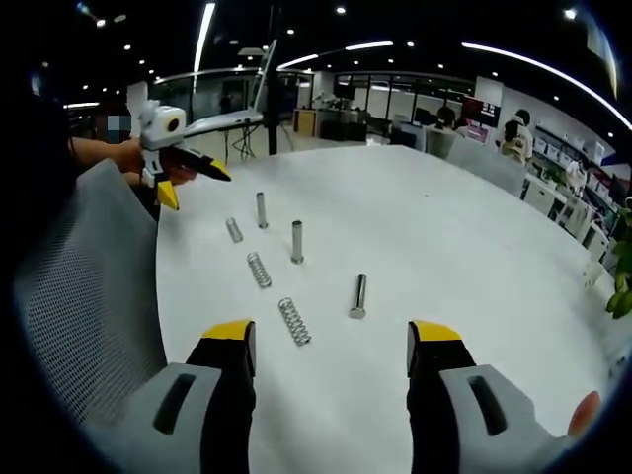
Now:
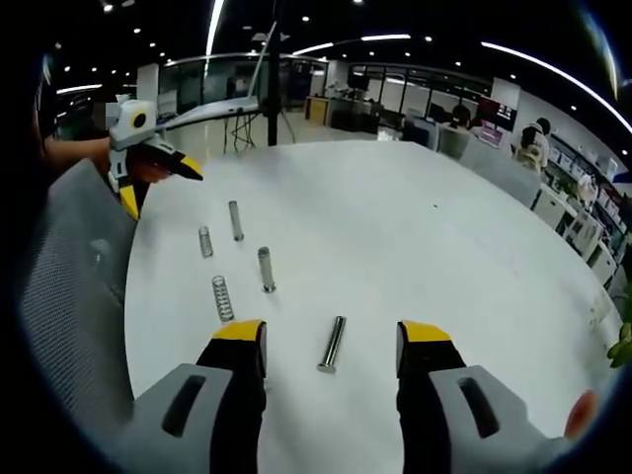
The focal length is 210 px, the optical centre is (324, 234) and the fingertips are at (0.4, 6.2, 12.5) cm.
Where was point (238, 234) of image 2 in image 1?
[262, 223]
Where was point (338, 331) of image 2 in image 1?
[362, 284]
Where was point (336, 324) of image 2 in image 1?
[360, 279]
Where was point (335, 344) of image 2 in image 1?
[363, 292]
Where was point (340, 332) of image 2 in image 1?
[364, 285]
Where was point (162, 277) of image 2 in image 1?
[196, 262]
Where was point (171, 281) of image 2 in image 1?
[206, 264]
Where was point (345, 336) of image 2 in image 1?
[367, 291]
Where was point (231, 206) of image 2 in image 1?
[258, 197]
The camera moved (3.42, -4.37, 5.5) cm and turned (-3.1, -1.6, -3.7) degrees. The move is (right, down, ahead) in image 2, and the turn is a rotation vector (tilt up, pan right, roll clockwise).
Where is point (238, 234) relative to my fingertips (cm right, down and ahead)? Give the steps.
Same point in image 1: (262, 223)
Lens distortion: too large to triangulate
Depth: about 27.3 cm
Right of the camera: about -11.8 cm
Down from the camera: about 0.0 cm
Offset = (right, down, depth) - fingertips = (-11.8, 0.0, 27.3) - (0.4, 6.2, 12.5) = (-12.2, -6.2, 14.8) cm
Between the fingers? no
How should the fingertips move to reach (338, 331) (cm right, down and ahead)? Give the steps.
Same point in image 1: (362, 284)
Lens distortion: too large to triangulate
Depth: about 18.6 cm
Right of the camera: about 1.3 cm
Down from the camera: about 9.3 cm
Offset = (right, down, depth) - fingertips = (1.3, 9.3, 18.6) - (0.4, 6.2, 12.5) = (0.9, 3.1, 6.1) cm
Between the fingers? no
